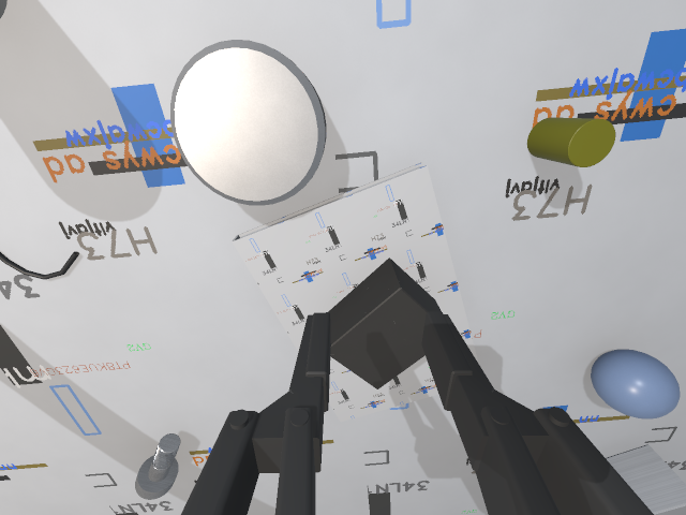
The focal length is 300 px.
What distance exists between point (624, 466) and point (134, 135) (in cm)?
58.1

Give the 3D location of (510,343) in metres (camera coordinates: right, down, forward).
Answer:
(0.156, 0.080, 0.283)

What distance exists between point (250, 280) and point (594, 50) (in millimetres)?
276

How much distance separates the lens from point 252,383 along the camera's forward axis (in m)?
0.296

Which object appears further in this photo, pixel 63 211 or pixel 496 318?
pixel 496 318

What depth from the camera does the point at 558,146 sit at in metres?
0.176

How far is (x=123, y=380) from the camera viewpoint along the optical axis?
0.290 m

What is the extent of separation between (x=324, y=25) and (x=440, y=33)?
0.222 feet

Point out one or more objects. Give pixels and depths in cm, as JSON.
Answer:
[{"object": "cube", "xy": [652, 480], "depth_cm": 33.0}, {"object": "ball", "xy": [635, 383], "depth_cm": 24.7}, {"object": "box", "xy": [381, 325], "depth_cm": 19.9}, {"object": "can", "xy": [248, 122], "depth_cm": 16.4}, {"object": "cylinder", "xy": [571, 141], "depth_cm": 16.7}, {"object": "bolt", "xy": [159, 472], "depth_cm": 30.8}]

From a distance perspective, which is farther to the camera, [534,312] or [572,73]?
[534,312]

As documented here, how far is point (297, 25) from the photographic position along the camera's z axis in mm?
174

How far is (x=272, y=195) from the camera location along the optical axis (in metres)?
0.182

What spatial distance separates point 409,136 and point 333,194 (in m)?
0.064

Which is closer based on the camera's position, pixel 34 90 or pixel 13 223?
pixel 34 90

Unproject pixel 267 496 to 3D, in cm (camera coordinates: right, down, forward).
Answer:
(-9.5, 30.0, 38.2)

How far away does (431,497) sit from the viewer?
392mm

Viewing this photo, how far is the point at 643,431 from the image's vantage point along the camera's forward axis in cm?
34.5

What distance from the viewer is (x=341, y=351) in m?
0.207
